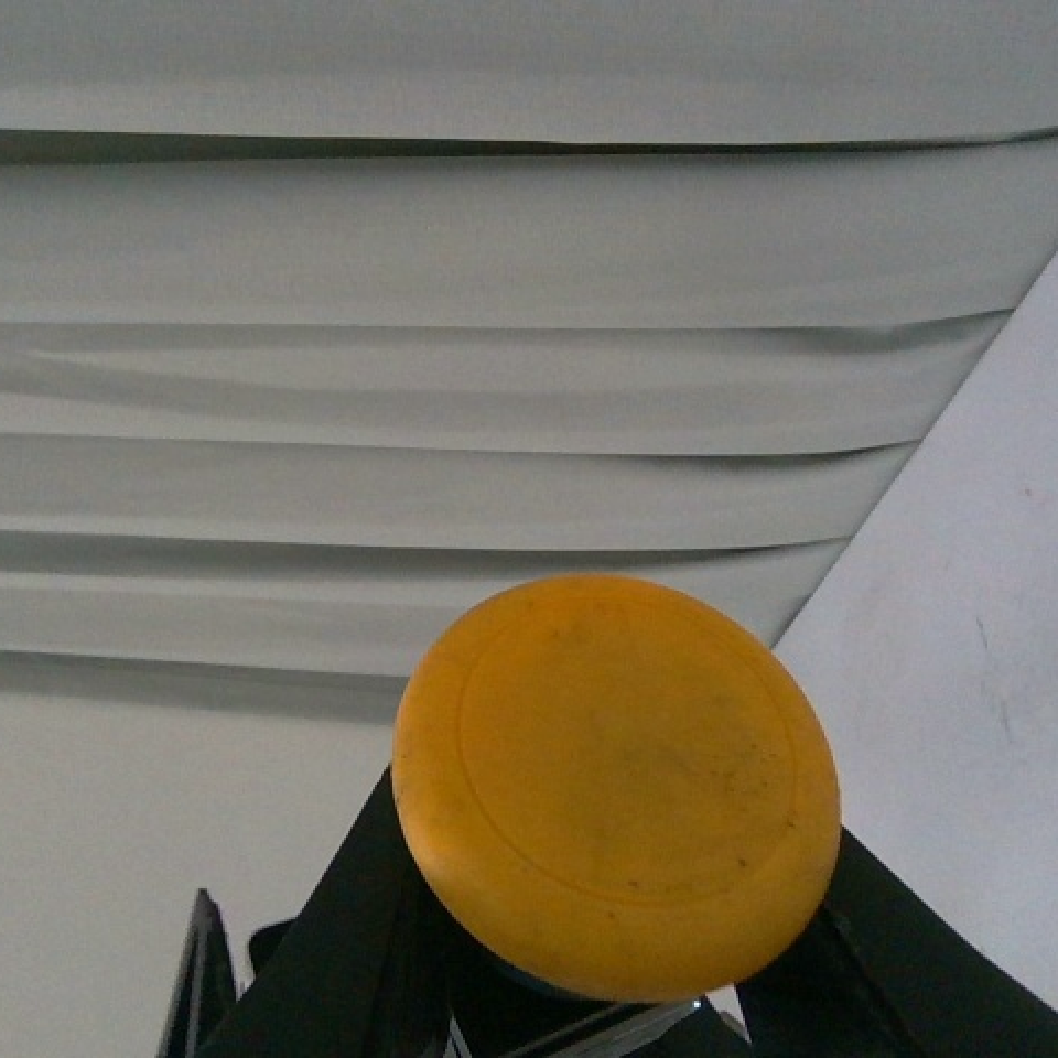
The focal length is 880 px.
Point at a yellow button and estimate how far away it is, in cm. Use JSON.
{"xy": [618, 794], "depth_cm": 6.7}
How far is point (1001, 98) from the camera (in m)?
0.336
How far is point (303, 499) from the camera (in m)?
0.568
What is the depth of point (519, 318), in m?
0.423
